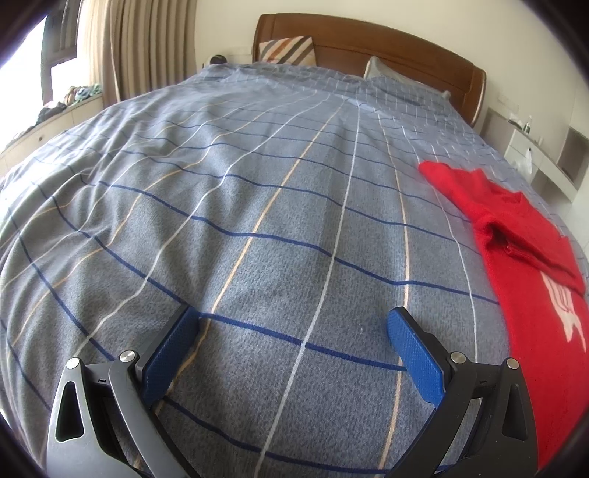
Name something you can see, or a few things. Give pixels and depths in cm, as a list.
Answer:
- checked bedspread (279, 227): 13.3 cm

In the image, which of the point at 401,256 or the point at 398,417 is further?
the point at 401,256

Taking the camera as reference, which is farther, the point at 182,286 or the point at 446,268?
the point at 446,268

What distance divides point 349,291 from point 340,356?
0.110 feet

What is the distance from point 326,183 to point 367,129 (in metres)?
0.228

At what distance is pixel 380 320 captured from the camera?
9.6 cm

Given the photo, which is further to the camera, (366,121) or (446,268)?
(366,121)

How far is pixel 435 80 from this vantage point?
41.64 inches

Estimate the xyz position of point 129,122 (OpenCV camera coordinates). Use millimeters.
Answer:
(-269, -202, 264)

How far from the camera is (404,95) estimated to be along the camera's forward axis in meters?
0.975

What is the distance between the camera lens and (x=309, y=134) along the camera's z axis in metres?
0.260

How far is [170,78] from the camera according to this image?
1400 millimetres

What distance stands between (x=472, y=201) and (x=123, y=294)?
283 millimetres

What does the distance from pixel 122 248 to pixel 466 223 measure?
0.924 feet

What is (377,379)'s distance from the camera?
76 millimetres

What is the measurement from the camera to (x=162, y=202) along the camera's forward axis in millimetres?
143

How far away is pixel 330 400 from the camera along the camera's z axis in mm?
70

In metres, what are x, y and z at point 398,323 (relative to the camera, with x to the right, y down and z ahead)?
(0.046, 0.034, 0.086)
